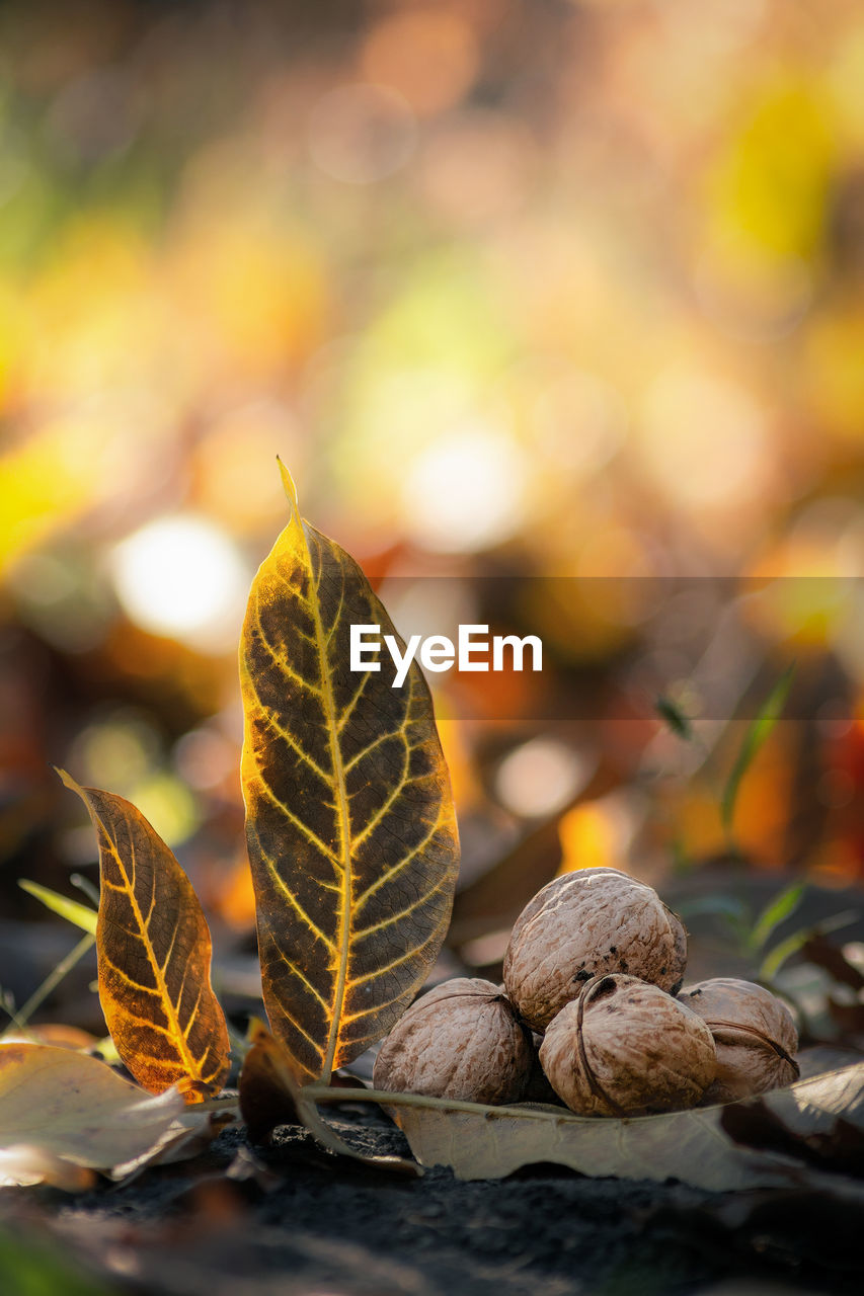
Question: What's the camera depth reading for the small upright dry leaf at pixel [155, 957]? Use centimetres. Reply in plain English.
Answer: Roughly 36.0cm.

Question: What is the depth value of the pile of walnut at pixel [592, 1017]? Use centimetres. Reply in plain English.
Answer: Depth: 35.3cm.

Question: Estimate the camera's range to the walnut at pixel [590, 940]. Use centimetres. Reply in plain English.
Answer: Close to 37.2cm.

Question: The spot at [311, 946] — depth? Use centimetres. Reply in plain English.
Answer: Roughly 36.4cm from the viewpoint.

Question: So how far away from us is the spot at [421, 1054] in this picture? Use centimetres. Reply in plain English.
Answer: Looks like 37.2cm.

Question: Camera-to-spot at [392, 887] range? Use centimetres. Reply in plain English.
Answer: The camera is 36.8cm from the spot at [392, 887].

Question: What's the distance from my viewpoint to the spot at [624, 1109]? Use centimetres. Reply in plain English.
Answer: Approximately 35.2cm.

